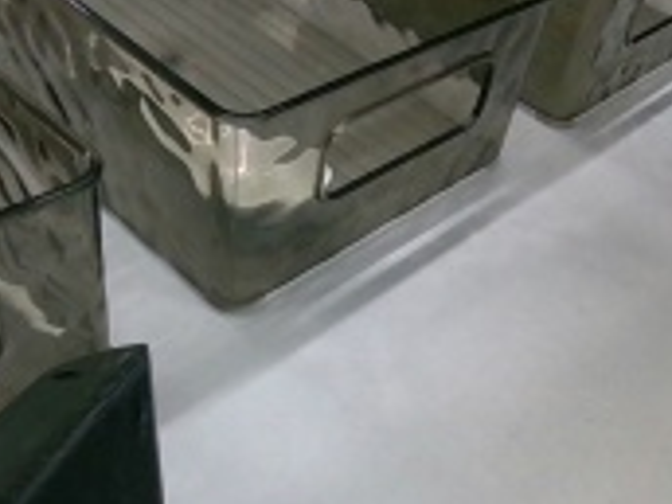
Query: Roughly how far is point (x=115, y=205) from point (x=400, y=150) in the actual scene (cm)? Number only.
Result: 11.6
Query: Which is closer to the camera if you compare point (x=115, y=205) and point (x=490, y=447)?
Result: point (x=490, y=447)
Query: Compute the depth of point (x=361, y=72) in camera coordinates. Give it in cm. Number only.
Result: 25.1
Query: Which is at less depth: point (x=459, y=212) or point (x=306, y=13)?
Result: point (x=459, y=212)
Query: Looking at this photo, is point (x=134, y=150) farther from the camera than point (x=400, y=150)? Reply YES or NO.
Result: NO
